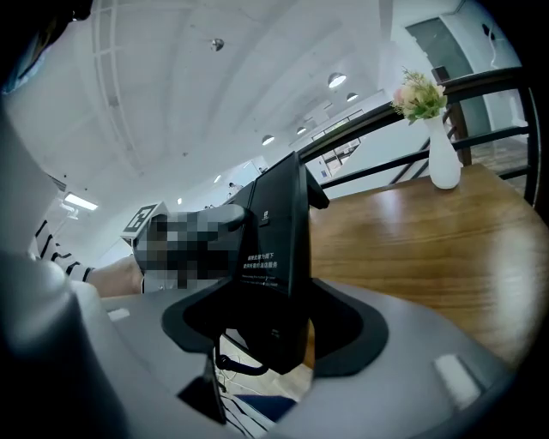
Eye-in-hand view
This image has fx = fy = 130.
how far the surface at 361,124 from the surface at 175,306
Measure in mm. 798 millimeters
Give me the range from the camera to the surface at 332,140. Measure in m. 0.606 meters
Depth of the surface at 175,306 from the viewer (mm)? 48 millimeters
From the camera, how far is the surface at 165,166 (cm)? 362.4 centimeters
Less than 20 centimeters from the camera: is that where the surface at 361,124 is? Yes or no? no
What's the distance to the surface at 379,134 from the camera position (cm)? 141.1 centimeters
